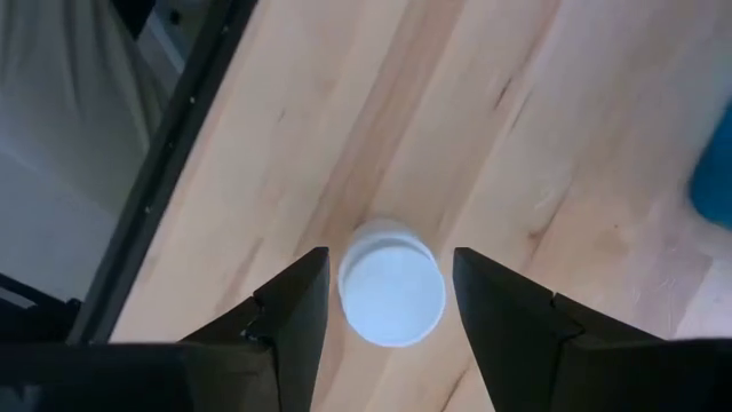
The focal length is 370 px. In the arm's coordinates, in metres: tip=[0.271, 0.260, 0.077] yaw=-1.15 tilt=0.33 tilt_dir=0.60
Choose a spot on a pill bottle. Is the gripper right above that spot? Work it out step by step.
Pill bottle: at (391, 284)
Where the gripper would land: (397, 257)
Offset right in the picture ≈ -0.002 m
Offset up in the picture ≈ -0.009 m
Picture right, in the arm's axes = (cos(yaw), sin(yaw)) = (cos(-1.15), sin(-1.15)) = (0.408, -0.913)
Picture up, in the arm's axes = (-sin(yaw), cos(yaw)) = (0.913, 0.408)
Move = offset right × picture right + offset up × picture up = -0.002 × (0.408, -0.913) + (-0.009) × (0.913, 0.408) = (-0.009, -0.002) m
Target = tip + move = (0.271, 0.260) + (-0.009, -0.002) = (0.262, 0.258) m
Distance to move = √((-0.009)² + (-0.002)²) = 0.009 m
Lined up (within 0.02 m)? 0.009 < 0.02, so yes
